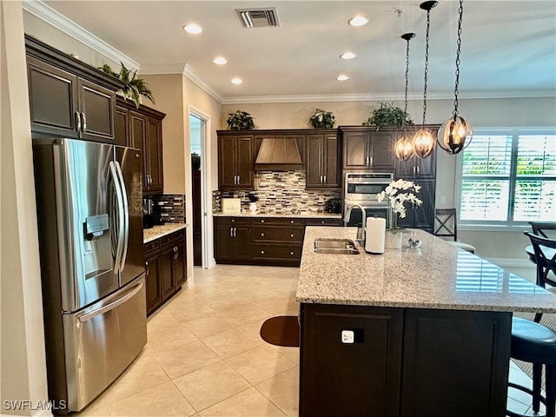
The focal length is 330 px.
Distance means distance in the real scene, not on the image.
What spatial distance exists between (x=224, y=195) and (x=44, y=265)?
13.4ft

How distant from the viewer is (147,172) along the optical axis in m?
3.83

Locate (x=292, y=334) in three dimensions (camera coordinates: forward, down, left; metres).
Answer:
(3.14, 1.21, -0.14)

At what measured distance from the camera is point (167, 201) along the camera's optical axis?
14.2 ft

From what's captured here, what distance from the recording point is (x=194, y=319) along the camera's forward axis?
11.5ft

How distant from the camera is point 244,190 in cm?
590

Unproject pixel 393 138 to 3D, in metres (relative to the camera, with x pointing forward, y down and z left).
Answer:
(5.19, -1.11, -1.83)

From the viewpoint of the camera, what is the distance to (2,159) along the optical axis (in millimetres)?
1775

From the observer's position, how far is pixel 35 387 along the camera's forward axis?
6.28 feet

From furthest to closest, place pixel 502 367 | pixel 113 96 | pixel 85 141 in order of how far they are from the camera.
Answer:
pixel 113 96 → pixel 85 141 → pixel 502 367

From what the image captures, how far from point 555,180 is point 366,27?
15.0 ft

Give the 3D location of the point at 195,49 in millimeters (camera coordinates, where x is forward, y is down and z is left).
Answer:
(3598, -1747, 914)

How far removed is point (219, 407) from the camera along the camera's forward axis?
2.15 metres

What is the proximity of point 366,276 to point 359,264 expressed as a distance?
0.28 meters

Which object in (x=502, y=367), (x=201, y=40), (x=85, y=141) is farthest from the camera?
(x=201, y=40)

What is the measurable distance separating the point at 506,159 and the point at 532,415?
459 cm

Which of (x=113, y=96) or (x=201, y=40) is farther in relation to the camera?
(x=201, y=40)

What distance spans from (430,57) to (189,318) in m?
4.03

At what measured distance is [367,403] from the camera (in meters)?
1.76

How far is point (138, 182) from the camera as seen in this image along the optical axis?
9.03ft

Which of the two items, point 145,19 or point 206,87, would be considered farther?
point 206,87

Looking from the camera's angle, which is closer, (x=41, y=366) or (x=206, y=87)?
(x=41, y=366)

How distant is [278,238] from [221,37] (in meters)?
3.13
